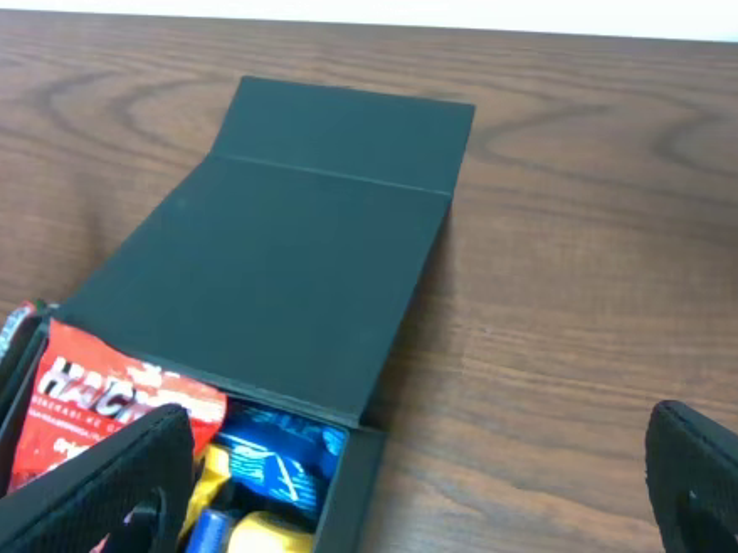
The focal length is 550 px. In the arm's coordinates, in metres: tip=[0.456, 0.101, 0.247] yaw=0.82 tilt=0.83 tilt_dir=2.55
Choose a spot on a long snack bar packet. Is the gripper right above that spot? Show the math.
Long snack bar packet: pixel (98, 387)
Where the gripper would land: (485, 466)
Gap right in the picture ≈ -0.210 m
Gap up in the picture ≈ 0.038 m
Picture right, in the arm's axes = (cos(yaw), sin(yaw)) = (cos(0.82), sin(0.82)) = (0.682, 0.731)
Picture up, in the arm's axes = (-sin(yaw), cos(yaw)) = (-0.731, 0.682)
Move = gap right × picture right + gap up × picture up = -0.210 × (0.682, 0.731) + 0.038 × (-0.731, 0.682) = (-0.171, -0.128) m
New position = tip + move = (0.456, 0.101) + (-0.171, -0.128) = (0.285, -0.027) m
Length of the move = √((-0.171)² + (-0.128)²) = 0.214 m
Lined up (within 0.02 m)? 0.214 ≥ 0.02, so no
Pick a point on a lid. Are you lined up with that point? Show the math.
Lid: pixel (251, 293)
Where the gripper would land: (485, 466)
Gap right in the picture ≈ -0.133 m
Gap up in the picture ≈ 0.095 m
Picture right, in the arm's axes = (cos(yaw), sin(yaw)) = (cos(0.82), sin(0.82)) = (0.682, 0.731)
Picture up, in the arm's axes = (-sin(yaw), cos(yaw)) = (-0.731, 0.682)
Move = gap right × picture right + gap up × picture up = -0.133 × (0.682, 0.731) + 0.095 × (-0.731, 0.682) = (-0.160, -0.032) m
New position = tip + move = (0.456, 0.101) + (-0.160, -0.032) = (0.296, 0.069) m
Length of the move = √((-0.160)² + (-0.032)²) = 0.163 m
Lined up (within 0.02 m)? 0.163 ≥ 0.02, so no
